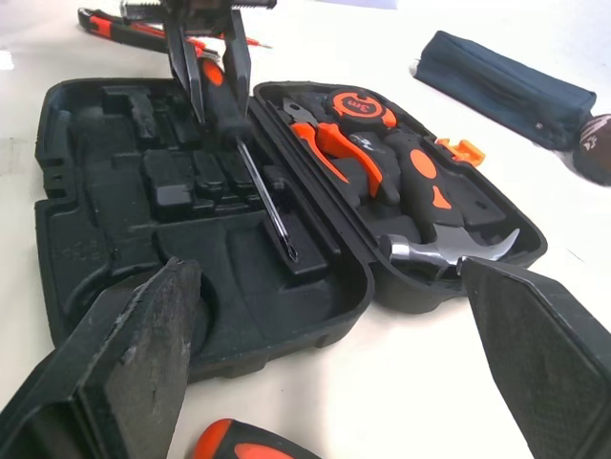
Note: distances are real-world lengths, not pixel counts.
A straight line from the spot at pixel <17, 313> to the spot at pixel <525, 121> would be 55.4 centimetres long.
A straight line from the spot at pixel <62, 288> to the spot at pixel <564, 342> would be 17.7 centimetres long.
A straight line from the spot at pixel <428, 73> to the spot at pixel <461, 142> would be 25.1 centimetres long.
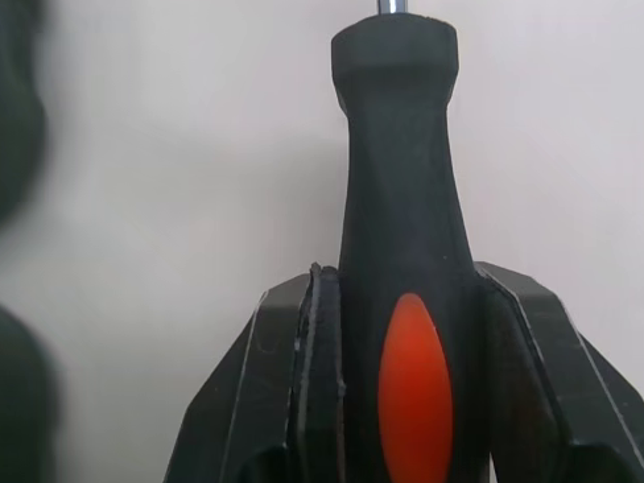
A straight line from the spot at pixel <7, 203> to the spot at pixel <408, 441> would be 11.2 centimetres long.
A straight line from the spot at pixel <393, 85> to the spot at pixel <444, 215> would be 2.3 centimetres long.
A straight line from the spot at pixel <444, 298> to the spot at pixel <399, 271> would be 0.8 centimetres long.
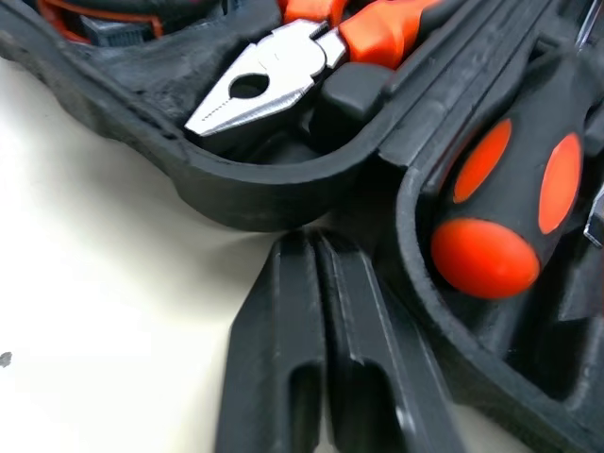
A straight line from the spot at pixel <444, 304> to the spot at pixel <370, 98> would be 5.3 centimetres long.
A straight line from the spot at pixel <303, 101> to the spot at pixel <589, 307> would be 8.4 centimetres long.
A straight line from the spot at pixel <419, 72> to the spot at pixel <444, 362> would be 7.1 centimetres long.
